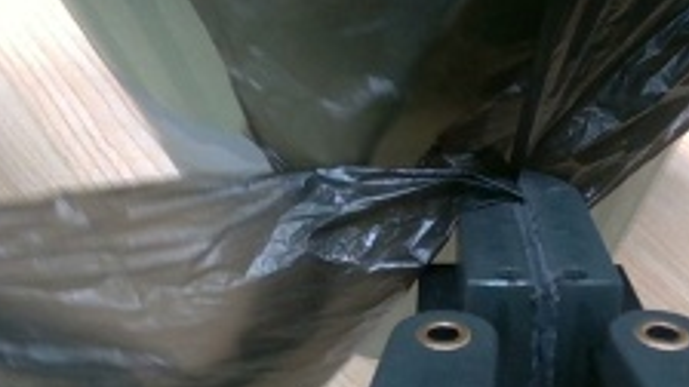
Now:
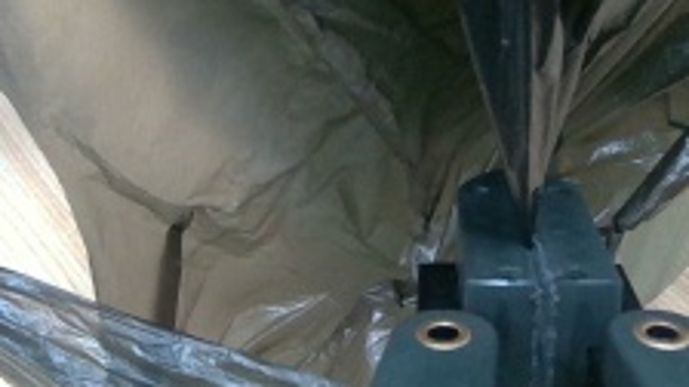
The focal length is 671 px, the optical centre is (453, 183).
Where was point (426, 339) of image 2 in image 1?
on the gripper
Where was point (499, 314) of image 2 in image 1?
on the gripper
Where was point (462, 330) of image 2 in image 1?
on the gripper
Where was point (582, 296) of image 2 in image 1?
on the gripper
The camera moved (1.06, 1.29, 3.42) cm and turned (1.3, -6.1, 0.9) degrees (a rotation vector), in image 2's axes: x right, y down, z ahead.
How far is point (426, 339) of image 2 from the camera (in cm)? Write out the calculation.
Match in image 1: it moves with the camera, so can't triangulate
Depth by eye ≈ 7.0 cm
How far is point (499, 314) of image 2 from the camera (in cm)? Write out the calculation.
Match in image 1: it moves with the camera, so can't triangulate
Depth by eye ≈ 8.0 cm
